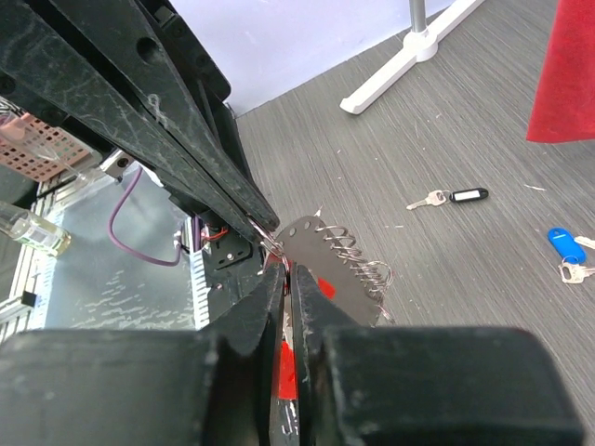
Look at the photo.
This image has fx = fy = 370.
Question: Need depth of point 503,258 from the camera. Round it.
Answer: 43 centimetres.

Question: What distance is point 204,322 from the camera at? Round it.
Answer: 56 centimetres.

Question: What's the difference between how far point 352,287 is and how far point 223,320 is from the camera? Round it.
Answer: 7 centimetres.

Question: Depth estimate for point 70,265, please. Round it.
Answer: 76 centimetres.

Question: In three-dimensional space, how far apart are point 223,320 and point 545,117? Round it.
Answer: 38 centimetres.

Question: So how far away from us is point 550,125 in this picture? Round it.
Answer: 34 centimetres.

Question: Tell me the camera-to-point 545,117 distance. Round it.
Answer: 34 centimetres.

